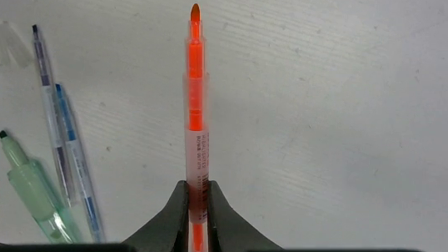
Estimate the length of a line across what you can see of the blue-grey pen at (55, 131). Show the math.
Actual size ≈ 14.4 cm
Opposite edges: (35, 25), (69, 205)
Size in the image = √((69 - 35)² + (205 - 25)²) = 183 px
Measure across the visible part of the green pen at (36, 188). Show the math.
Actual size ≈ 2.6 cm
Opposite edges: (20, 198), (48, 182)
Size in the image = √((48 - 20)² + (198 - 182)²) = 32 px
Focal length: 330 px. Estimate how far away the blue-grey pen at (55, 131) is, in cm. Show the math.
Distance = focal length × actual size / size in the image = 330 × 14.4 / 183 = 26.0 cm
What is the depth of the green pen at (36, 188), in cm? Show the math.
Distance = focal length × actual size / size in the image = 330 × 2.6 / 32 = 26.8 cm
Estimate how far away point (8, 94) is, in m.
0.256
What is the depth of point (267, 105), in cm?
24.7
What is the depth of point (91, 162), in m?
0.265
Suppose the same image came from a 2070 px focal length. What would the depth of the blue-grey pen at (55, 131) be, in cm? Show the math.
Distance = focal length × actual size / size in the image = 2070 × 14.4 / 183 = 162.9 cm
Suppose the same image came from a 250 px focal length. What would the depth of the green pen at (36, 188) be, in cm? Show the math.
Distance = focal length × actual size / size in the image = 250 × 2.6 / 32 = 20.3 cm
